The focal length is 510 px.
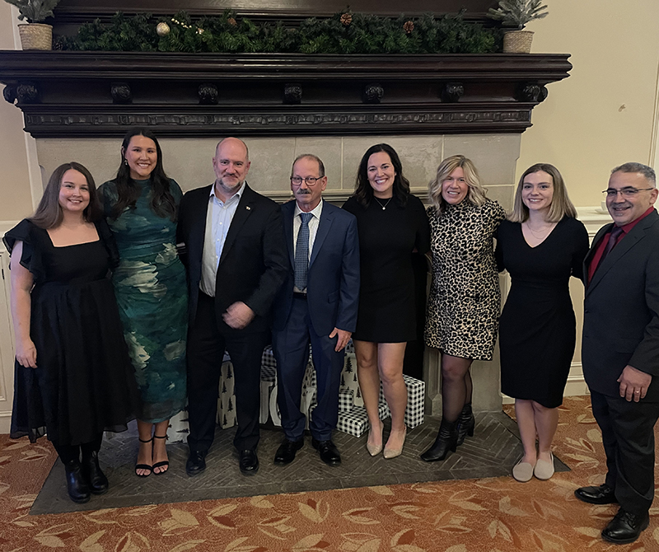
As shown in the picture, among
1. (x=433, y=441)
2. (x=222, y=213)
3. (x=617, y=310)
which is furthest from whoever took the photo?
(x=433, y=441)

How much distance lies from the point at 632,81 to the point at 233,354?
3.24 meters

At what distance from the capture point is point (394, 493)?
8.69 feet

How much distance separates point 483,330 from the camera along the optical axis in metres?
2.83

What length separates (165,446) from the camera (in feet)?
10.1

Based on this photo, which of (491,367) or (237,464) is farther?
(491,367)

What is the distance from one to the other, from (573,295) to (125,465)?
3.21m

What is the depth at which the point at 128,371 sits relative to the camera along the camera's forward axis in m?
2.61

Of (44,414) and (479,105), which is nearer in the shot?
(44,414)

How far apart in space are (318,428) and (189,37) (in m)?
2.31

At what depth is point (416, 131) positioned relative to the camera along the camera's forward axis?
10.6ft

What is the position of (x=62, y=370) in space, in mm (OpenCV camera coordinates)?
(-1279, 451, 2457)

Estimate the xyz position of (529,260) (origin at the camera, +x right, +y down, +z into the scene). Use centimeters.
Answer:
(100, -8, 257)

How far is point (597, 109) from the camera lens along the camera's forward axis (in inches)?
140

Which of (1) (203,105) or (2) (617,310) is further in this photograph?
(1) (203,105)

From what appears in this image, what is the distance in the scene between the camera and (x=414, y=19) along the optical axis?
3.13m

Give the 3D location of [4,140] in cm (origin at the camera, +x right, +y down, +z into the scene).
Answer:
(-201, -84, 317)

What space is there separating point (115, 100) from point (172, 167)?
47 centimetres

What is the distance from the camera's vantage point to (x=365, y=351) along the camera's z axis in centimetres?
293

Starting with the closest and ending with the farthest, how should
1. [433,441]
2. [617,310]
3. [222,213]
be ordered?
[617,310] → [222,213] → [433,441]

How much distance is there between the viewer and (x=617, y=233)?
235 centimetres

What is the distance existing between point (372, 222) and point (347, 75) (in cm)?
88

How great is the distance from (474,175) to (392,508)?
1761 millimetres
